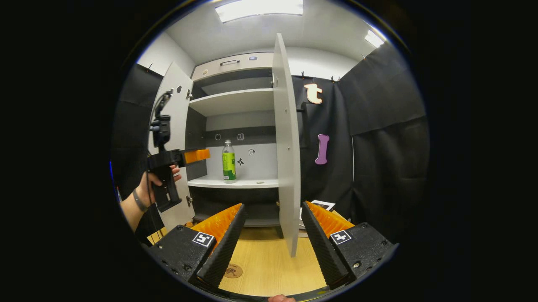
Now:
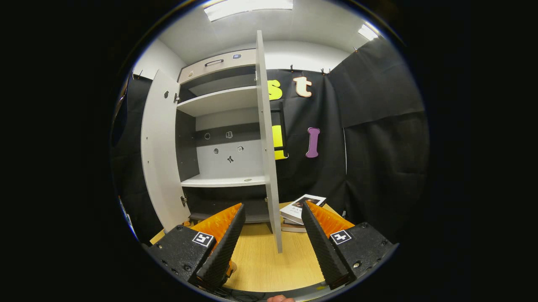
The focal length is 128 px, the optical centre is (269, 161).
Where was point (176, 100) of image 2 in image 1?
[189, 97]
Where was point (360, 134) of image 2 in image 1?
[368, 141]
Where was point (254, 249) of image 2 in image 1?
[261, 254]
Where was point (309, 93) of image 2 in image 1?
[320, 100]
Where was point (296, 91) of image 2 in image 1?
[307, 97]
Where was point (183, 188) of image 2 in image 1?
[189, 188]
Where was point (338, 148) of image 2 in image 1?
[347, 155]
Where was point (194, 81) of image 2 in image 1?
[208, 79]
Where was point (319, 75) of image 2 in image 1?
[329, 83]
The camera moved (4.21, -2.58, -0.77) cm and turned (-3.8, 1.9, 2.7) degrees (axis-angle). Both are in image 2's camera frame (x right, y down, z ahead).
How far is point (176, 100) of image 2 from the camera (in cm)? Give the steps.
Match in image 1: (189, 97)
Lens distortion: too large to triangulate
Depth ≈ 46.5 cm
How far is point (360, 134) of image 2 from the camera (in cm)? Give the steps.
Match in image 1: (368, 141)
Lens distortion: too large to triangulate
Depth ≈ 81.1 cm
